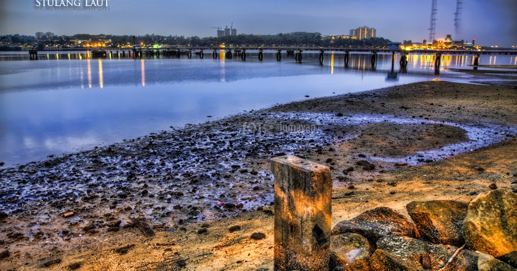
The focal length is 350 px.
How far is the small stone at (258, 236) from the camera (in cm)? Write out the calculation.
Endpoints: (250, 236), (265, 236)
Actual span ≈ 26.2 cm
Span in pixels = 265 − 250 = 15 px
Depth = focal length × actual span ÷ span in pixels = 350 × 26.2 ÷ 15 = 611.3 cm
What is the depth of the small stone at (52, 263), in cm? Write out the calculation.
Endpoints: (42, 266), (61, 259)
Actual span ≈ 31.7 cm
Span in pixels = √((61 − 42)² + (266 − 259)²) = 20 px
Depth = focal length × actual span ÷ span in pixels = 350 × 31.7 ÷ 20 = 554.8 cm
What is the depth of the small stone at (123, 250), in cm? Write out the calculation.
Endpoints: (114, 250), (134, 245)
Actual span ≈ 35.0 cm
Span in pixels = √((134 − 114)² + (250 − 245)²) = 21 px
Depth = focal length × actual span ÷ span in pixels = 350 × 35.0 ÷ 21 = 583.3 cm
